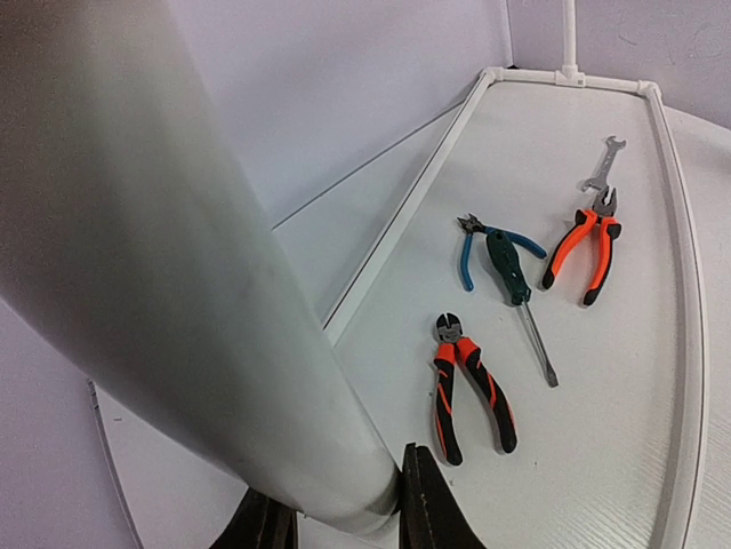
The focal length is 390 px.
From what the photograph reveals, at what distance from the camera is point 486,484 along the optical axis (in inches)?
11.03

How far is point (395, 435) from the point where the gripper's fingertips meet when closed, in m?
0.264

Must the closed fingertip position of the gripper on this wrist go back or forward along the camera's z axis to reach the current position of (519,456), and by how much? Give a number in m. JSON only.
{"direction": "forward", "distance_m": 0.194}

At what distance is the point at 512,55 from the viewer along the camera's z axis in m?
0.854

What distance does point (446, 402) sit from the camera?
32.6cm

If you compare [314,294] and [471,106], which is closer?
[314,294]

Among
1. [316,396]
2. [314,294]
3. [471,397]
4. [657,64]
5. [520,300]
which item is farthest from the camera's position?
[657,64]

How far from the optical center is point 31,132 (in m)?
0.027

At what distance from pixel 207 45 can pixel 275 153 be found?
20.0 cm

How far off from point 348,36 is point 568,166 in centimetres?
40.5

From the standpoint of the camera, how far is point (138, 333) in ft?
0.126

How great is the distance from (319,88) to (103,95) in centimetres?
60.9

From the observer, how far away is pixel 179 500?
33.1 centimetres

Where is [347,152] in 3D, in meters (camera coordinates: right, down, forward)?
(-0.012, -0.203, 0.666)

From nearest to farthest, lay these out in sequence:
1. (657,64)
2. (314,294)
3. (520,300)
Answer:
1. (520,300)
2. (314,294)
3. (657,64)

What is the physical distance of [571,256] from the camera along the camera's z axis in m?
0.413

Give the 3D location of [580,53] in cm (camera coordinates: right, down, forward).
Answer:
(52.1, -49.6, 70.3)

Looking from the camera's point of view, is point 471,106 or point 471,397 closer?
point 471,397

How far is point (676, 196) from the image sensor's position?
0.416 meters

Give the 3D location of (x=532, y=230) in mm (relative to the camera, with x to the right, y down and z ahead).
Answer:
(224, -48, 457)

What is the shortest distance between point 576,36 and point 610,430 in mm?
834

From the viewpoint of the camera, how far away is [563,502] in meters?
0.247

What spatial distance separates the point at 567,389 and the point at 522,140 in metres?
0.447

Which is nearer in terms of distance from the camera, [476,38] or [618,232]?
[618,232]

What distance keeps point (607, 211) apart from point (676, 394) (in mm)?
241

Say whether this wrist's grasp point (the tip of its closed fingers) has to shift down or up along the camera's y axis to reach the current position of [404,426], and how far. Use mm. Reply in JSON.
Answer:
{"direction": "down", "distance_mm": 91}

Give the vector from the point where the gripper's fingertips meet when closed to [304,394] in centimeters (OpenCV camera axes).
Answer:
(-0.7, -3.4, -3.6)
